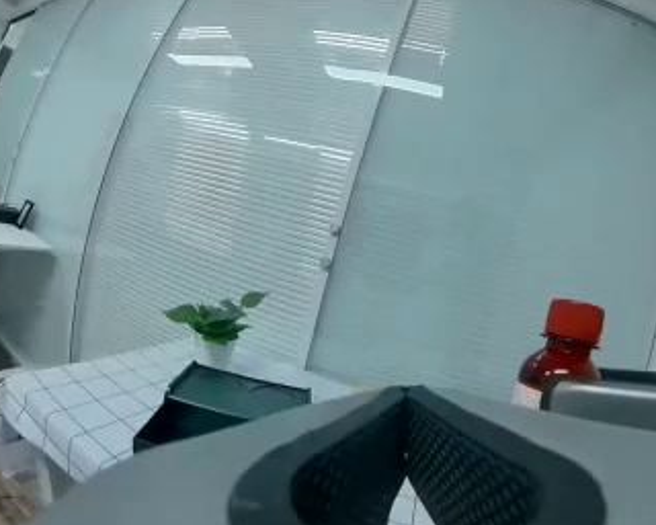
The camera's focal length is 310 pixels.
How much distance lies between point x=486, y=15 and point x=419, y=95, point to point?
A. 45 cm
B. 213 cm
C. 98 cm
A
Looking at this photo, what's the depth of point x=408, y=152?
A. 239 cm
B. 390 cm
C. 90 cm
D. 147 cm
C
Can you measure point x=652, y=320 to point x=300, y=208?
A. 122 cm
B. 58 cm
A
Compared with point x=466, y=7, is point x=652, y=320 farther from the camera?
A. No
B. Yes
A
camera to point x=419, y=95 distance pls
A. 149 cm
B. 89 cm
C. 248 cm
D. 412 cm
B
